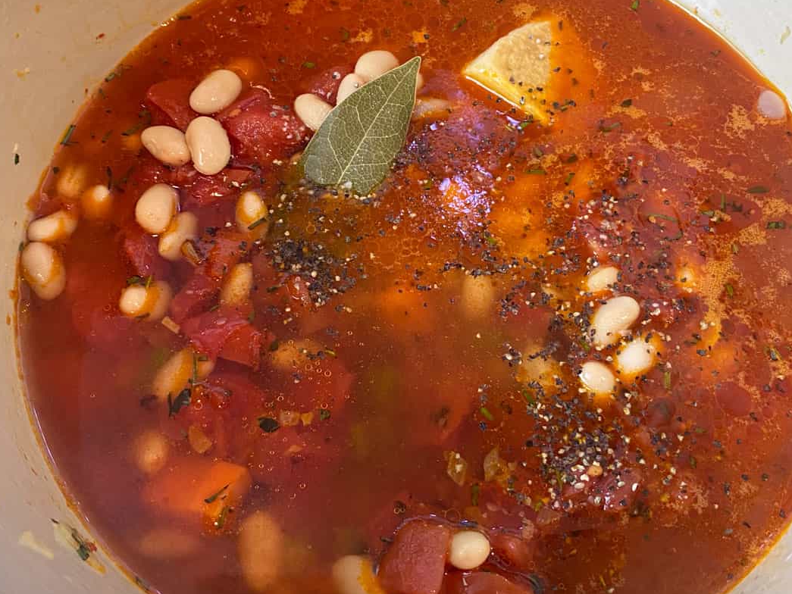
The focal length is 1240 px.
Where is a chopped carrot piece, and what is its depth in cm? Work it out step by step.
Position in the image: (199, 491)
Edge pixels: (144, 490), (245, 492)
Size in pixels = sqrt((245 - 144)^2 + (492 - 490)^2) = 101 px
Real size: about 2.6 cm
Depth = focal length * real size / size in pixels = 1240 * 2.6 / 101 = 31.9 cm
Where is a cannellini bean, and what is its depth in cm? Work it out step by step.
Position in the image: (260, 551)
Edge pixels: (259, 511), (261, 590)
Size in pixels = sqrt((261 - 259)^2 + (590 - 511)^2) = 79 px
Real size: about 2.0 cm
Depth = focal length * real size / size in pixels = 1240 * 2.0 / 79 = 31.4 cm
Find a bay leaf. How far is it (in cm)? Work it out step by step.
Position in the image: (364, 132)
Edge pixels: (322, 186), (421, 58)
Size in pixels = sqrt((421 - 322)^2 + (186 - 58)^2) = 162 px
Real size: about 4.5 cm
Depth = focal length * real size / size in pixels = 1240 * 4.5 / 162 = 34.4 cm
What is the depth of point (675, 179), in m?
0.355
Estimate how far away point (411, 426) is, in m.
0.323
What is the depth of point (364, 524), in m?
0.312
